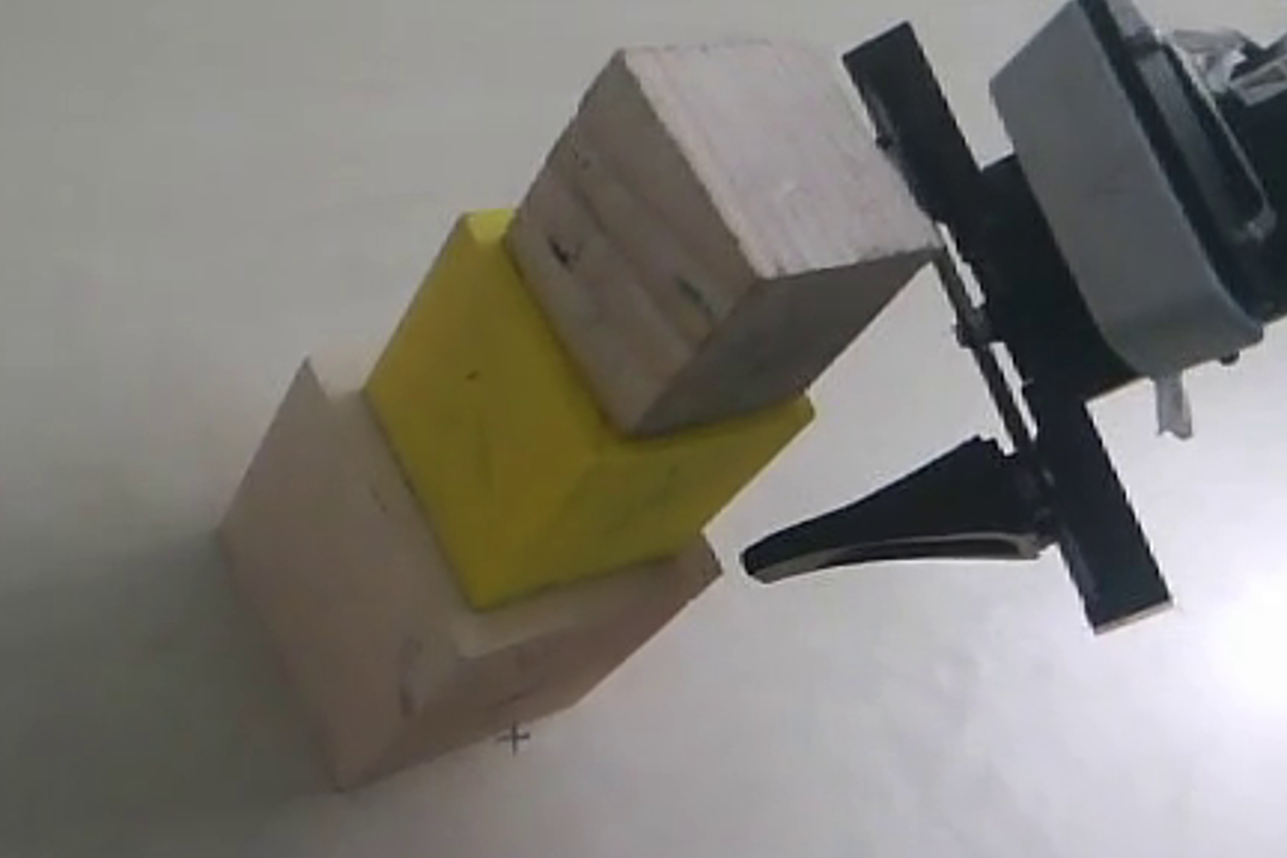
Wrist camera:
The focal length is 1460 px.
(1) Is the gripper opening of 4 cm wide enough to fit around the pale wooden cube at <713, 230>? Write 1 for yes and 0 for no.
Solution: 0
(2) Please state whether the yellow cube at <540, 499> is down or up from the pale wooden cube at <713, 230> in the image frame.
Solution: down
